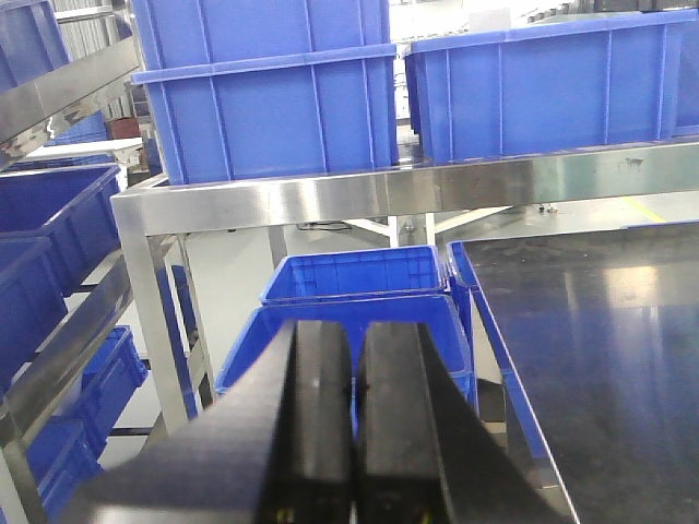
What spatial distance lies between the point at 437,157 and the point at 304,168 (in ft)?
0.598

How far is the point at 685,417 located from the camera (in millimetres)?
345

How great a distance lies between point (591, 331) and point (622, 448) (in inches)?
5.83

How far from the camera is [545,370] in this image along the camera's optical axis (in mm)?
411

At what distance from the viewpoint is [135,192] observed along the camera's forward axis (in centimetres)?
71.9

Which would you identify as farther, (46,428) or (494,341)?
(46,428)

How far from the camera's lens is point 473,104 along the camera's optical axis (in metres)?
0.707

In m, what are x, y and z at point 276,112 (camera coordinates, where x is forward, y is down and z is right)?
(0.713, -0.164, -0.080)

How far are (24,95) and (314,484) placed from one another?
102.2cm

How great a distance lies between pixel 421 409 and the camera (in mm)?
84

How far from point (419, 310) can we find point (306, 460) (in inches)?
44.89

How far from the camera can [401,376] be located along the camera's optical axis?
9.3 cm

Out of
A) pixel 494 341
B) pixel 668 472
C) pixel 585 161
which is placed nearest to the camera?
pixel 668 472

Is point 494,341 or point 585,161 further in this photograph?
point 585,161

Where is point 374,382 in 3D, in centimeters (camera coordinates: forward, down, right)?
(9.2, 2.5, 0.6)

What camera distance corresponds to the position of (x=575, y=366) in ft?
1.351

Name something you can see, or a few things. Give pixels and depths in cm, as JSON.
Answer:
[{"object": "shelf", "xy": [381, 193], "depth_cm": 68.6}]

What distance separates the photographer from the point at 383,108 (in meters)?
0.699
